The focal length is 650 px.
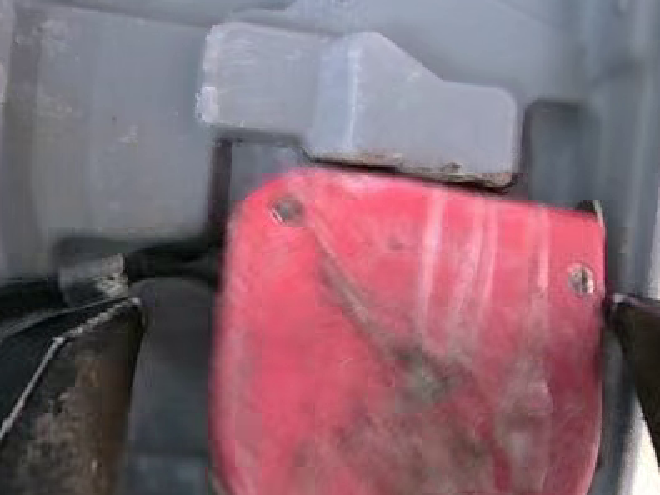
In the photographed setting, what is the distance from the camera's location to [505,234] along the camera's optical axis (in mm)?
95

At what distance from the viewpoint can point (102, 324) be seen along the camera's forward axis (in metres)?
0.080

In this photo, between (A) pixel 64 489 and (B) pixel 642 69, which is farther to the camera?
(B) pixel 642 69

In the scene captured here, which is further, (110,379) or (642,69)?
(642,69)

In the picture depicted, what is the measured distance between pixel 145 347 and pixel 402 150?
0.048 m

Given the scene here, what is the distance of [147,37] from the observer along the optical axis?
0.320 feet

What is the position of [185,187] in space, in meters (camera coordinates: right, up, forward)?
(-0.022, 0.009, 0.099)

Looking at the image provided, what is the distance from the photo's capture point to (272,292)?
0.085 meters

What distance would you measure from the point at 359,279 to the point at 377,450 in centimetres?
2.3

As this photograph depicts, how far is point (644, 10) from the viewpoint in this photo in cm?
10.3

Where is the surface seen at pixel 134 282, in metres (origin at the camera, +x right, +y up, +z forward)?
(-0.029, -0.005, 0.095)

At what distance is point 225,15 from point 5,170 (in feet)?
0.129

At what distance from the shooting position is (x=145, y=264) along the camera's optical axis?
9.6cm

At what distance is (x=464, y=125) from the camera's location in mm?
99

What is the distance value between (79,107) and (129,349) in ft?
0.117

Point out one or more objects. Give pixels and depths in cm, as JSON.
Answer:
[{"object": "rounded red plastic tape measure", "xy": [407, 380], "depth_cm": 8.8}]

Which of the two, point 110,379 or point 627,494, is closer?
point 110,379

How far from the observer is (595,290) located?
97 mm
